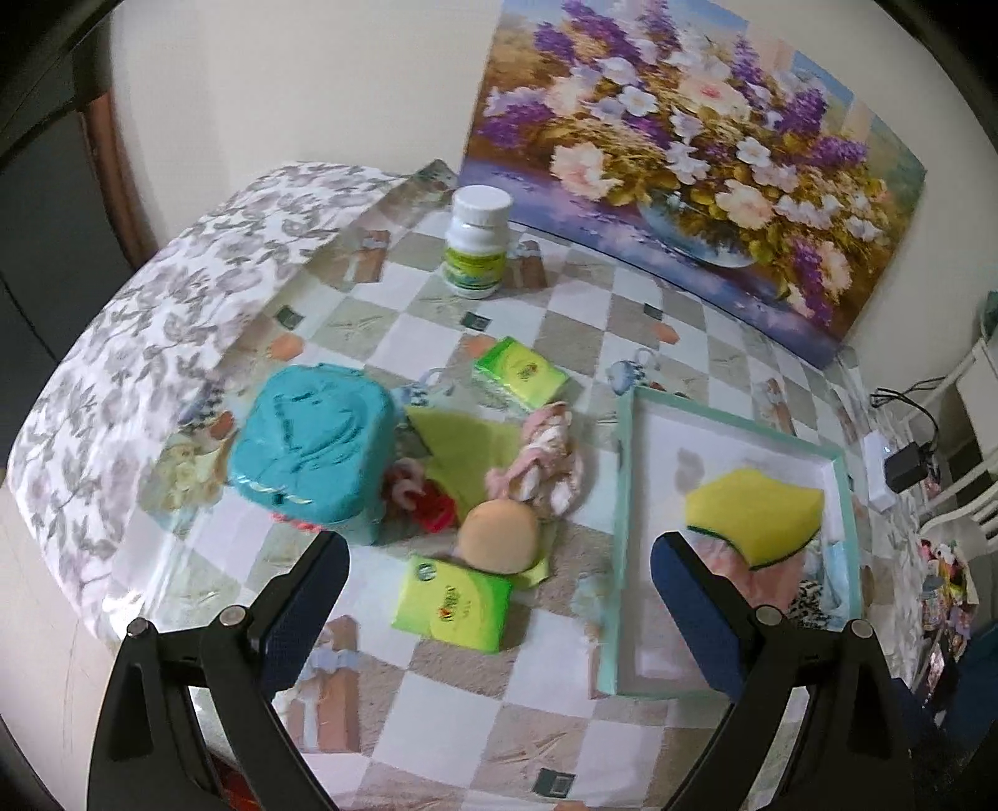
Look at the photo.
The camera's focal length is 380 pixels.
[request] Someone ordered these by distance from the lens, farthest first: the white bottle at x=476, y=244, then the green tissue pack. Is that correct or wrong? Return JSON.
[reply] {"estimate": "correct"}
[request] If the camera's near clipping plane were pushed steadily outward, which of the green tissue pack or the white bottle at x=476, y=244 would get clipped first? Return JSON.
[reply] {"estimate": "the green tissue pack"}
